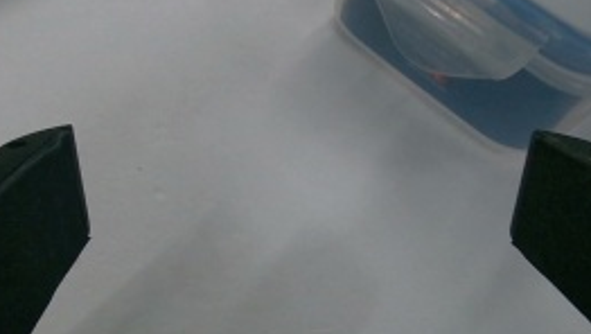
1. Could you estimate how far pixel [427, 323] is from the camera?
~124 millimeters
2. Which of pixel [571, 247] or pixel [348, 145] is the shorter distance from the camera?
pixel [571, 247]
3. Now determine: pixel [314, 308] or pixel [346, 132], which is farther from the camera?
pixel [346, 132]
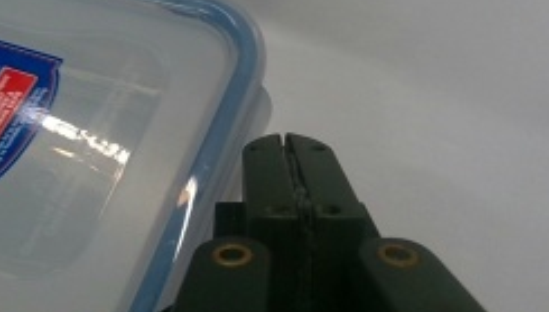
4. Could you estimate how far pixel [464, 149] is from the camera?
~149 millimeters
5. Which of pixel [393, 79] or pixel [23, 46] is the shorter distance from the camera?
pixel [23, 46]
6. Now determine: pixel [317, 129] or pixel [41, 185], which is farther from the camera?
pixel [317, 129]
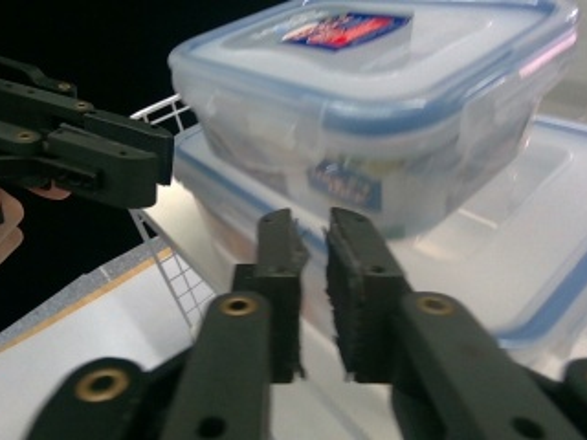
7. Could you estimate how far pixel [422, 301] is from the camera?
~72 millimeters
8. Which of pixel [217, 253] or pixel [252, 310] is the shorter distance from the camera?
pixel [252, 310]
9. Now determine: pixel [129, 171] or pixel [584, 406], which is farther from the camera?
pixel [129, 171]
